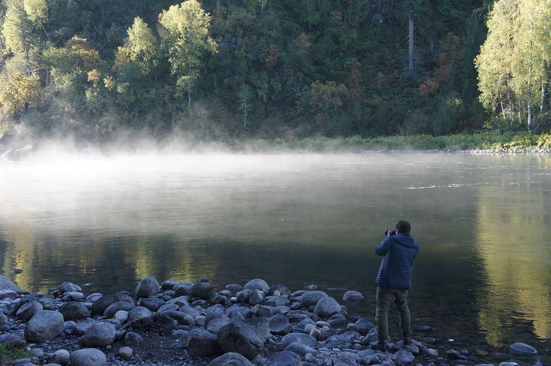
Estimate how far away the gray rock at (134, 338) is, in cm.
756.6
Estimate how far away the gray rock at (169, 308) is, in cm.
895.3
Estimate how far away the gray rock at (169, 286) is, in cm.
1047.7
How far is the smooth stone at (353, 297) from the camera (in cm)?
968.0
